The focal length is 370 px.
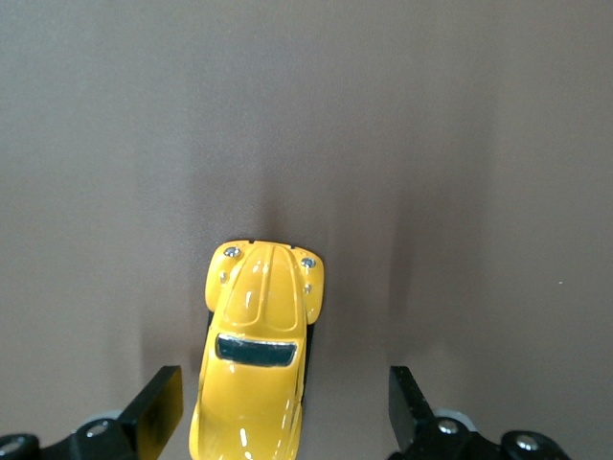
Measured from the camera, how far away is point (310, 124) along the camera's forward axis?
0.162 m

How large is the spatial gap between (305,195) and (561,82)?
126 mm

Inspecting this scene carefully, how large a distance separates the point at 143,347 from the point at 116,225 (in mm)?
56

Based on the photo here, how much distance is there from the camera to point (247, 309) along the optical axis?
0.453ft

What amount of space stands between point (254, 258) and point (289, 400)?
5.6 cm

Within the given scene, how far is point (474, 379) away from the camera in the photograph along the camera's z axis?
0.576 ft

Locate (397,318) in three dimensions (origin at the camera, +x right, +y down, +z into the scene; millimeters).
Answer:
(41, 39, 172)

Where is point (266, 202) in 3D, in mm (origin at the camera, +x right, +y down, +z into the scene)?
(-19, -14, 164)

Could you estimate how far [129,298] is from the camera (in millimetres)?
165

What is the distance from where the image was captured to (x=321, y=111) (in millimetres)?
162

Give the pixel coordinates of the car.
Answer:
(253, 358)

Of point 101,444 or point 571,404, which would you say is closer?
point 101,444

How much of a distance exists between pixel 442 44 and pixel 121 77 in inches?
5.49

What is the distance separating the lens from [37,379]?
0.166 m

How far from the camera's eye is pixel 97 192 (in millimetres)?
160

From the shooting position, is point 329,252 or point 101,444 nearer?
point 101,444

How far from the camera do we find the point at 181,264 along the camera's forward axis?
0.541ft
